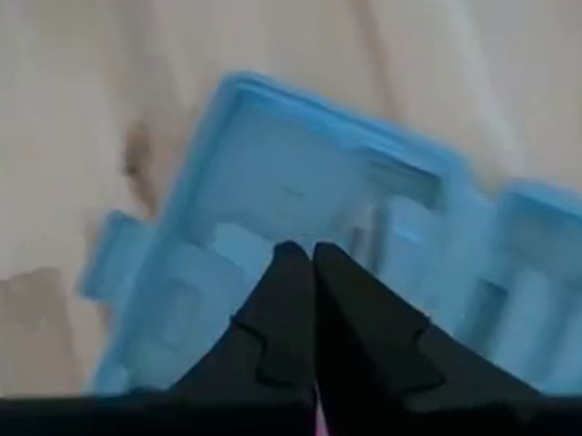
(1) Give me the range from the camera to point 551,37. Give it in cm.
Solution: Around 28.5 centimeters
